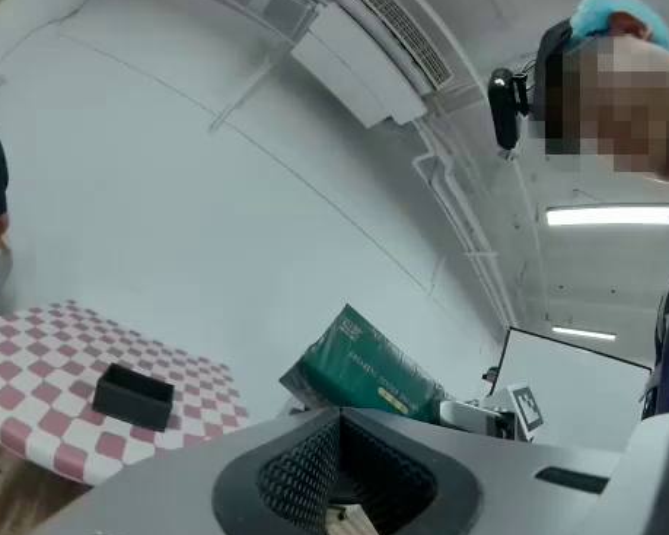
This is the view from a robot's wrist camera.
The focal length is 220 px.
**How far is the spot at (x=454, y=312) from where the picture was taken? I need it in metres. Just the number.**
2.80

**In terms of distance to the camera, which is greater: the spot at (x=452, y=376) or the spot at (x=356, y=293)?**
spot at (x=452, y=376)

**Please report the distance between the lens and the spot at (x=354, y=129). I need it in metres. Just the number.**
1.85

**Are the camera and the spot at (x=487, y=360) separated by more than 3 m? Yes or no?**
yes

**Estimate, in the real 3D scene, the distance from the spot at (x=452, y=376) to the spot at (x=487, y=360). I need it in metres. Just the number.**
1.74

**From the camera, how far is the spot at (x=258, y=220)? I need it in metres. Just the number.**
1.39

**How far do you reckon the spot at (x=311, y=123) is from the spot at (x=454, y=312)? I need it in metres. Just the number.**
2.81

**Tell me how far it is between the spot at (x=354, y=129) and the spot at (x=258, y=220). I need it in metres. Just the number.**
1.25

